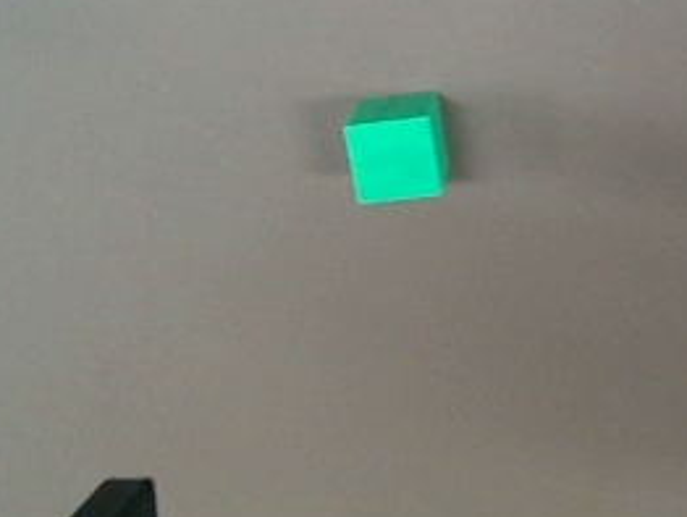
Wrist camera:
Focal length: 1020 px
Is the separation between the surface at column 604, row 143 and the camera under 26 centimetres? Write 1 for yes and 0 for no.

0

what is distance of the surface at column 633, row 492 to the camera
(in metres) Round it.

0.50

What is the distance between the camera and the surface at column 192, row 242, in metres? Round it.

0.49

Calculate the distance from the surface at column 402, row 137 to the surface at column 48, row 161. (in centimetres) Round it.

17

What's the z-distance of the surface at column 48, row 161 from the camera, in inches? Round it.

19

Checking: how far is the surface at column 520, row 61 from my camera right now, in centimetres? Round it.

42

